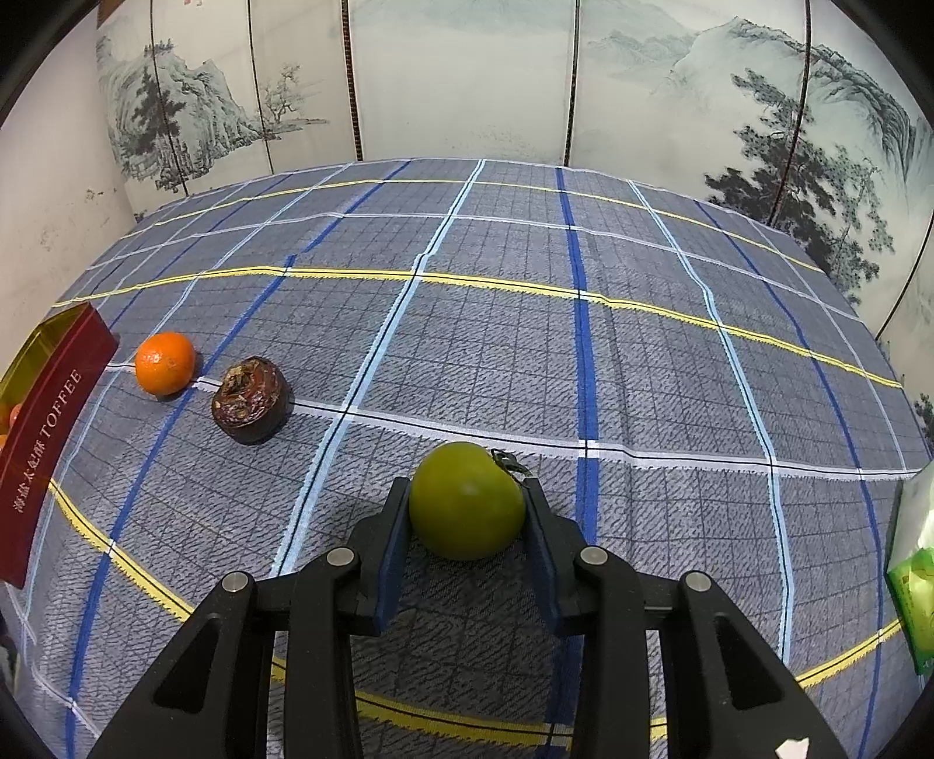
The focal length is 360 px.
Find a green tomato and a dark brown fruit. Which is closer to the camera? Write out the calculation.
Green tomato: at (465, 504), depth ≈ 9.2 cm
Dark brown fruit: at (251, 399), depth ≈ 13.4 cm
Comparison: 9.2 < 13.4
Closer: green tomato
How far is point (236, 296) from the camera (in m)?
0.220
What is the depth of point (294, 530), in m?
0.118
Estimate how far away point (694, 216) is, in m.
0.328
